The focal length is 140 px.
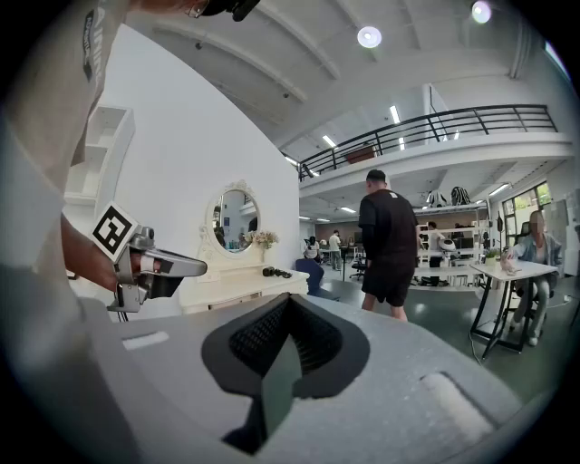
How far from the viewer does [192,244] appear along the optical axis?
35.51 inches

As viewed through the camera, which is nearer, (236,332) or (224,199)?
(236,332)

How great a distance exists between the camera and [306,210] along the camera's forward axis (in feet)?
17.572

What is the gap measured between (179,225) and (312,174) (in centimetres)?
373.8

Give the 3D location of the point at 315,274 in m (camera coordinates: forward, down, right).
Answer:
(1.637, 0.555, 0.325)

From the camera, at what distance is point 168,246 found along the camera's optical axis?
30.85 inches

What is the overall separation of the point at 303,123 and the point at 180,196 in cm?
481.0

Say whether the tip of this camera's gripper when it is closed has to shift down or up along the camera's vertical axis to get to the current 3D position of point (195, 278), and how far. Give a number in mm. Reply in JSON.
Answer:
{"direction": "down", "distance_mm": 292}

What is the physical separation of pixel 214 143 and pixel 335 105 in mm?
4195

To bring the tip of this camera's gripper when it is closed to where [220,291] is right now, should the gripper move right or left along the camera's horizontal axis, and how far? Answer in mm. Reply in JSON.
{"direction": "left", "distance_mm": 399}

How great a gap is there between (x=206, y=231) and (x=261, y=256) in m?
0.559

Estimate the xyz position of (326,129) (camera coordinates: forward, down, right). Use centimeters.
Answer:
(430.5, -368.6, 136.3)

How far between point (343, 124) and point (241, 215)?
5.088 meters

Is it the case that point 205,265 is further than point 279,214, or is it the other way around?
point 279,214

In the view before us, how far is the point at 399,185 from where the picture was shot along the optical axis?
9.166 ft

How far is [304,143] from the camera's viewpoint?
5123mm

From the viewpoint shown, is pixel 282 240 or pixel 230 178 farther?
pixel 282 240

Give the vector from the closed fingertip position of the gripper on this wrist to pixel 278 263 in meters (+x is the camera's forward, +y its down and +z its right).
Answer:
(1.371, 0.320, -0.113)

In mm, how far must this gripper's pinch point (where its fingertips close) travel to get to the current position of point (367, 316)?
66

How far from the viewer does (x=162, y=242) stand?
76.0 centimetres

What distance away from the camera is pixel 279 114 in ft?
12.373

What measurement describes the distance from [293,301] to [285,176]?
5.514 feet

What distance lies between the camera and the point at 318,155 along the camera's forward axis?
369.9 centimetres

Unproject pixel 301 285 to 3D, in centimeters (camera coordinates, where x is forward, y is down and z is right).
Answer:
(107.7, 46.5, 9.6)

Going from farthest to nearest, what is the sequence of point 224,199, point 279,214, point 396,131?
point 396,131 → point 279,214 → point 224,199

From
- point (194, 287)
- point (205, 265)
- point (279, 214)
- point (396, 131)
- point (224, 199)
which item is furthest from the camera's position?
point (396, 131)

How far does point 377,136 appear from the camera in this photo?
2.439 metres
